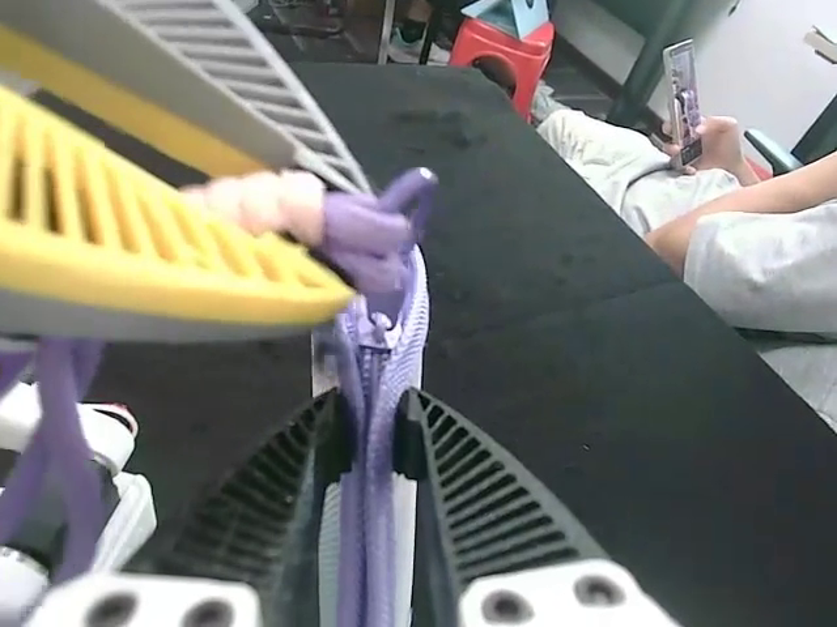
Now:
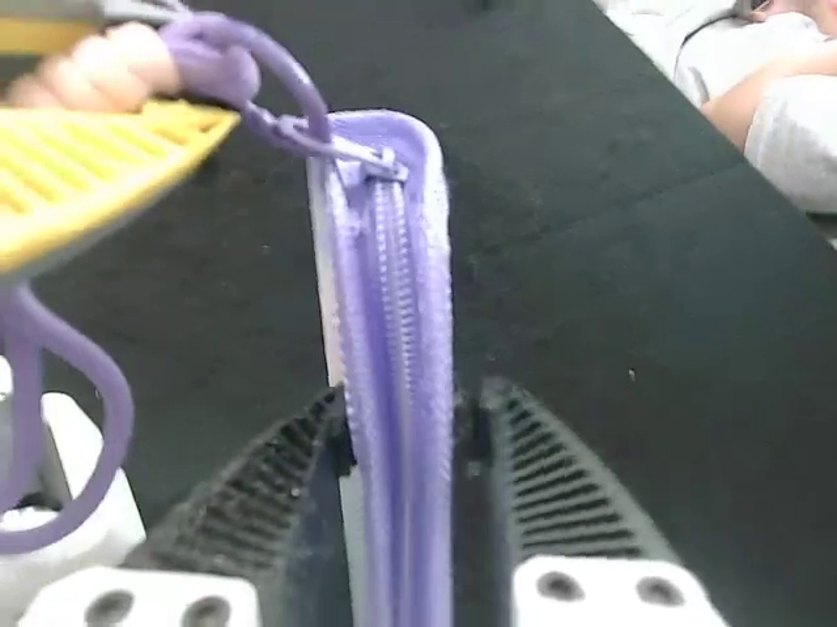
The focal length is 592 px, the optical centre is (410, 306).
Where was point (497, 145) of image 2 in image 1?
[470, 251]
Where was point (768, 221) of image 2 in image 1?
[700, 327]
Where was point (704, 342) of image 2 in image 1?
[648, 424]
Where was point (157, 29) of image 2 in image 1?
moved
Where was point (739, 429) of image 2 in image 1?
[680, 499]
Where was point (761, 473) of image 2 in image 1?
[701, 539]
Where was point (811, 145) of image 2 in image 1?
[736, 268]
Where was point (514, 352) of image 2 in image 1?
[483, 421]
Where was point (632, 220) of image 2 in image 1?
[584, 318]
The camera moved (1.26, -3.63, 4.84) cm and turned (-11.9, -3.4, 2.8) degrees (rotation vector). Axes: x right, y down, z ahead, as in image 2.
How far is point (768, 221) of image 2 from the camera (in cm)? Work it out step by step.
Match in image 1: (700, 327)
Lens distortion: small
Corrected for the turn = (700, 327) rotated by (11.9, 3.4, -2.8) degrees = (748, 186)
Shift in y = 186 − 221 = -35 px
Pixels from centre = 186 − 306 = -120 px
Depth = (focal length × move down − pixels from centre × move ahead) ÷ shift = (592 × (-3.63) − (-120) × 4.84) ÷ (-35) = (-2148.96 − (-580.8)) ÷ (-35) = -1568.16 ÷ (-35) = 44.8 cm
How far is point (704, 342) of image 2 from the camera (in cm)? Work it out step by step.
Match in image 1: (648, 424)
Lens distortion: small
Corrected for the turn = (648, 424) rotated by (11.9, 3.4, -2.8) degrees = (688, 288)
Shift in y = 288 − 342 = -54 px
Pixels from centre = 288 − 306 = -18 px
Depth = (focal length × move down − pixels from centre × move ahead) ÷ shift = (592 × (-3.63) − (-18) × 4.84) ÷ (-54) = (-2148.96 − (-87.12)) ÷ (-54) = -2061.84 ÷ (-54) = 38.2 cm
